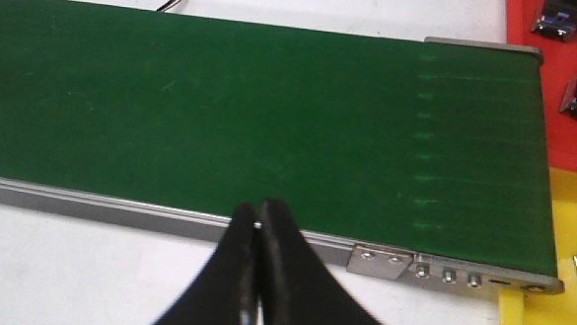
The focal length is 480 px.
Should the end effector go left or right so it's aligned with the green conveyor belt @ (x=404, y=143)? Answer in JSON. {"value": "right"}
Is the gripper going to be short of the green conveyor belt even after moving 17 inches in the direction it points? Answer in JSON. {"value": false}
